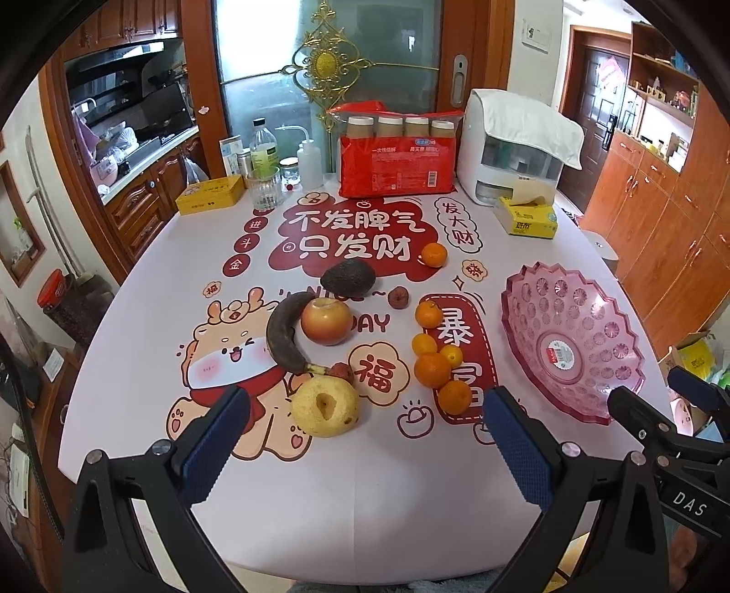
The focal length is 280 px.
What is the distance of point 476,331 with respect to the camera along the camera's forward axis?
391 mm

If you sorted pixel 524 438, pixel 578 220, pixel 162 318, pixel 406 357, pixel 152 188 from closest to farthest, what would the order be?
pixel 524 438, pixel 406 357, pixel 162 318, pixel 152 188, pixel 578 220

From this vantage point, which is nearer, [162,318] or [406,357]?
[406,357]

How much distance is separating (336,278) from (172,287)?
0.334 metres

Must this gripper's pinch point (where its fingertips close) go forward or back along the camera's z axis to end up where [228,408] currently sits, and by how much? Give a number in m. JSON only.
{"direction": "back", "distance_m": 0.039}

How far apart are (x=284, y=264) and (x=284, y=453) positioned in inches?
12.65

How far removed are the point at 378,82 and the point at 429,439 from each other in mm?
795

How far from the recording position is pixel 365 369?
13.99 inches

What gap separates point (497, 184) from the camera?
0.559 m

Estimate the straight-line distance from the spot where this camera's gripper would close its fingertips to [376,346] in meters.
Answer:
0.248

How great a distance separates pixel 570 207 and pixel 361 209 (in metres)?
2.798

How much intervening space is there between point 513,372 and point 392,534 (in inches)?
10.34

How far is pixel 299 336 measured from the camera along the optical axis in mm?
385

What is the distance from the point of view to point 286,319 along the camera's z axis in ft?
1.231

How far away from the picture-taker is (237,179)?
0.638 metres

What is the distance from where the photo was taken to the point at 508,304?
33.6 cm

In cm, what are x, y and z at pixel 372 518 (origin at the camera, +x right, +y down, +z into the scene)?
(0.9, 22.1, 23.8)

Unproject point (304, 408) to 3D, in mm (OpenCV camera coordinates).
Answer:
(-59, 99, 265)

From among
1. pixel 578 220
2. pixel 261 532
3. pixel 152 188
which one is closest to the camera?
pixel 261 532

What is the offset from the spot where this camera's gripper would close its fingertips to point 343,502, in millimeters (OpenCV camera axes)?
(-21, 172, 119)

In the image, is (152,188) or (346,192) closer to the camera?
(346,192)

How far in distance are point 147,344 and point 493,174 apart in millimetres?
778

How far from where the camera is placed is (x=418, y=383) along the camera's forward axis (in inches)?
13.43

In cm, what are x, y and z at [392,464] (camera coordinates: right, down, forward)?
(3.2, 17.2, 27.8)

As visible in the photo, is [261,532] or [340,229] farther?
[340,229]

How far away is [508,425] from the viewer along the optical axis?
0.281 ft

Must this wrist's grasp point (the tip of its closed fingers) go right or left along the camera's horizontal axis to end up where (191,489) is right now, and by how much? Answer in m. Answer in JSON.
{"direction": "left", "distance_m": 0.050}
